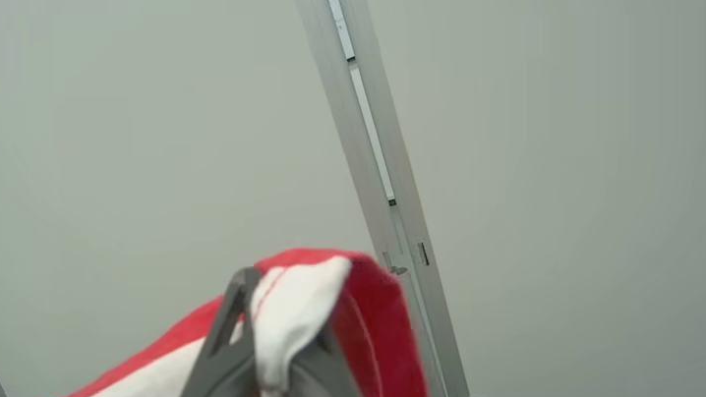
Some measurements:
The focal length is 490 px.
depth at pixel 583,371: 71 centimetres.
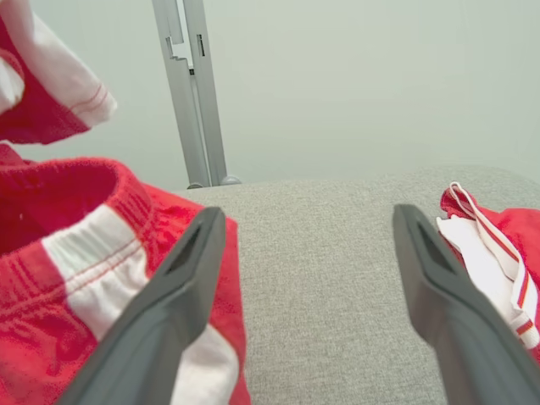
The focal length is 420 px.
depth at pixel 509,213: 33 centimetres.
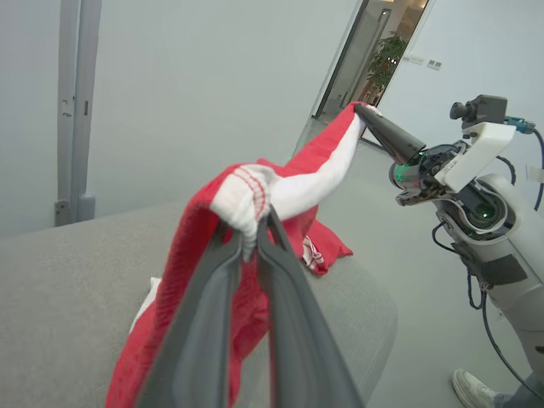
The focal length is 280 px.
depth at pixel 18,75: 46 centimetres.
